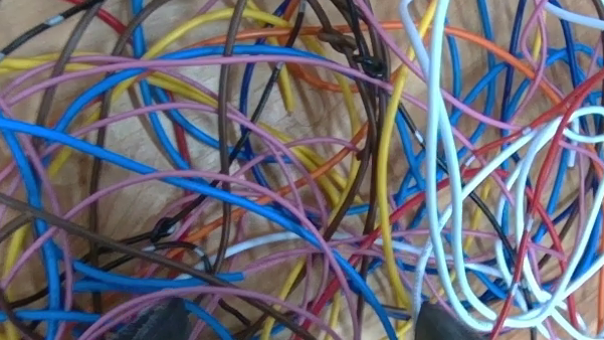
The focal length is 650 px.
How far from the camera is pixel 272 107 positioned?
0.160 meters

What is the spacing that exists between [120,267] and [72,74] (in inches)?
1.65

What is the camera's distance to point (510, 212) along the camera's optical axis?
0.179 meters

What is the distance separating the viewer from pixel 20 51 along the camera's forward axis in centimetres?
13.6

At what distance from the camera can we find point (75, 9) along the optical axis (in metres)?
0.136

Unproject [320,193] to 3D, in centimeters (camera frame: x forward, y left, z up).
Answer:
(16.3, -0.4, -0.6)

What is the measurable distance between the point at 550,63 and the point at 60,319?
0.146 m

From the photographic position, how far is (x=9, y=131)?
126mm

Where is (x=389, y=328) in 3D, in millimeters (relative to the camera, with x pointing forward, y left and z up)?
(160, -22, -40)

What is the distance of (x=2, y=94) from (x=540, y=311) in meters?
0.141

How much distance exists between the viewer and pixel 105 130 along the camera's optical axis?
0.141 m

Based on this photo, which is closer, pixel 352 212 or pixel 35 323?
pixel 35 323

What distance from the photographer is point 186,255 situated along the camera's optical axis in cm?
15.0

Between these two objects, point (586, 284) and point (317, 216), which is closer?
point (317, 216)

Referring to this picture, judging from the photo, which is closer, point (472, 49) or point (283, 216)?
point (283, 216)

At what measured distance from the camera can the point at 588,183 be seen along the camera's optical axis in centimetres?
20.0

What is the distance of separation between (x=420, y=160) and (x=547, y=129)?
0.106 ft

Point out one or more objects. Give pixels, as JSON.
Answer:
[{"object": "cables", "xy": [254, 143]}]
